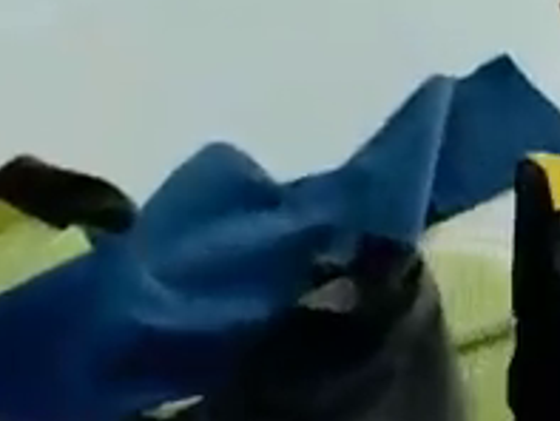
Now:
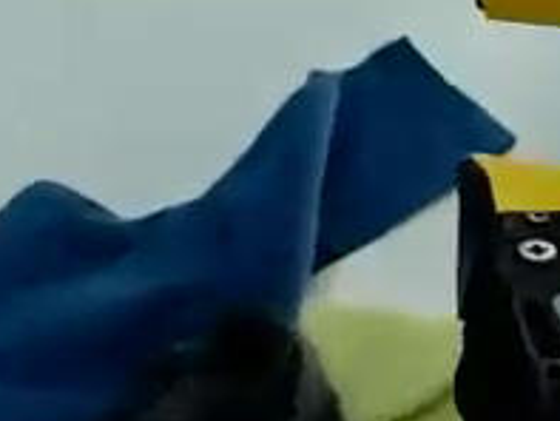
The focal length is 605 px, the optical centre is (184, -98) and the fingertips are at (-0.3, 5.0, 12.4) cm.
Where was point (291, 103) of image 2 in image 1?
[414, 99]
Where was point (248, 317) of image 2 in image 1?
[383, 240]
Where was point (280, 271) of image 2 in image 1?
[403, 220]
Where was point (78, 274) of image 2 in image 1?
[250, 211]
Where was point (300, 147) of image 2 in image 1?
[420, 133]
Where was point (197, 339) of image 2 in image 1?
[344, 255]
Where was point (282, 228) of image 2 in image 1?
[405, 191]
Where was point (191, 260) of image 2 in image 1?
[335, 208]
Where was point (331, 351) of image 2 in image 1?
[440, 274]
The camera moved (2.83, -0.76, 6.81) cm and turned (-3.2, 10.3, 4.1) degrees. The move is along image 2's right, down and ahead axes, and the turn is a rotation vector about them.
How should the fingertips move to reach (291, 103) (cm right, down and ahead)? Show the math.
Match in image 1: (414, 99)
Lens distortion: too large to triangulate
Depth by eye ≈ 23.1 cm
Right of the camera ≈ 4.3 cm
Down from the camera ≈ 8.1 cm
From the fingertips = (right, down, depth) - fingertips = (4.3, 8.1, 23.1) - (-0.3, 5.0, 12.4) = (4.6, 3.1, 10.7) cm
Between the fingers? no
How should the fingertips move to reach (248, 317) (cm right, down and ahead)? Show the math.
Match in image 1: (383, 240)
Lens distortion: too large to triangulate
Depth by eye ≈ 14.2 cm
Right of the camera ≈ 1.8 cm
Down from the camera ≈ 11.8 cm
From the fingertips = (right, down, depth) - fingertips = (1.8, 11.8, 14.2) - (-0.3, 5.0, 12.4) = (2.1, 6.8, 1.8) cm
Between the fingers? no
